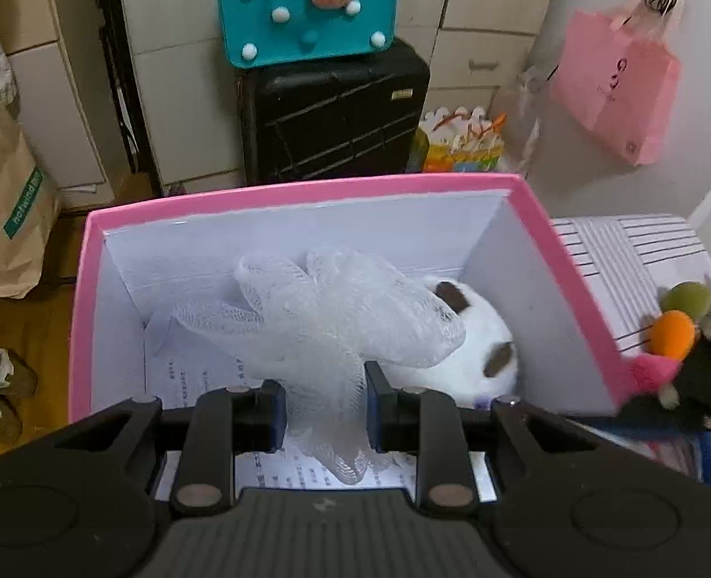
[request] Camera distance of the surface at 689,234? No need to be exact.
[reply] 15 inches
[request] Which object lies further away from the lens, the surface at 261,261 or the surface at 89,362?
[reply] the surface at 261,261
[request] In this picture, how far from the camera is the surface at 280,370? No need to be exact.
[reply] 5 inches
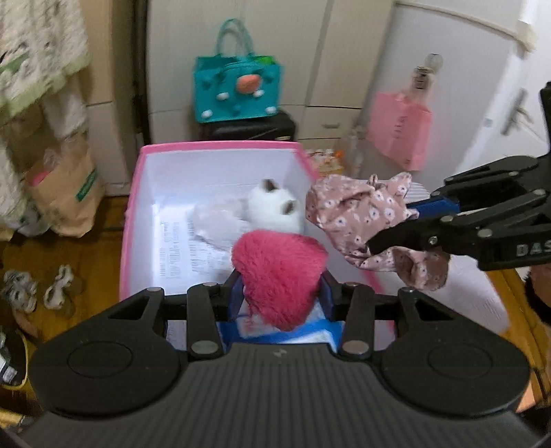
[request] Camera distance of the surface at 330,145? No need to be exact.
[reply] 52 inches
[request] Which object lies further away from the lens, the surface at 287,91 or the surface at 491,237?
[reply] the surface at 287,91
[request] In this picture, how far from the camera is the surface at 475,119? No need to be exact.
[reply] 25 inches
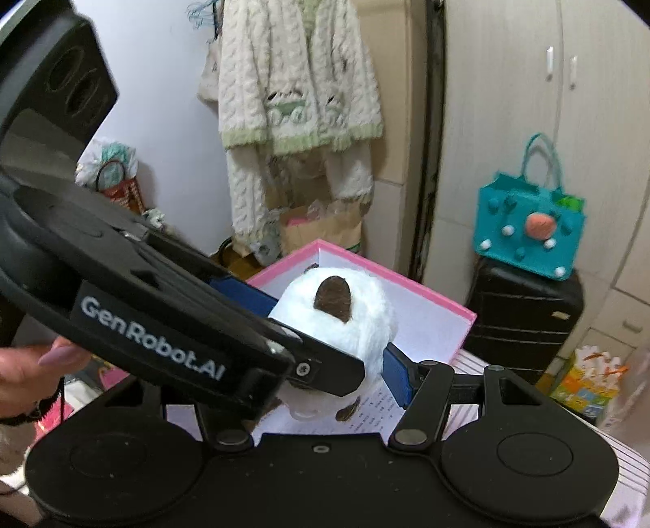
[request] Camera distance of the surface at 207,415? No need to be exact.
[reply] 3 inches
[request] Which object lies further away from the lens, the surface at 112,169 or the surface at 189,367?
[reply] the surface at 112,169
[request] In this picture, how far from the camera is the surface at 508,187? No need to be exact.
[reply] 27 inches
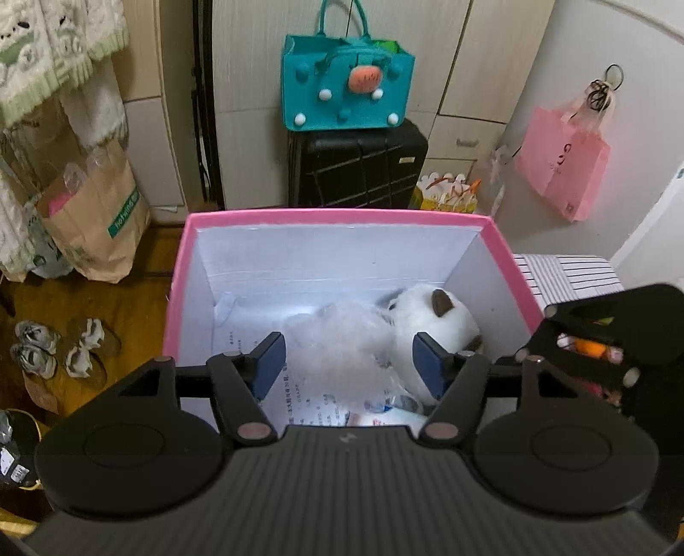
[request] Camera distance of the surface at 398,196? No need to be exact.
[reply] 34 inches
[request] Which object lies further away from the lens, the surface at 458,190 or the surface at 347,320?
[reply] the surface at 458,190
[request] In this picture, how far from the camera is the surface at 588,377? No need to be exact.
[reply] 4 inches
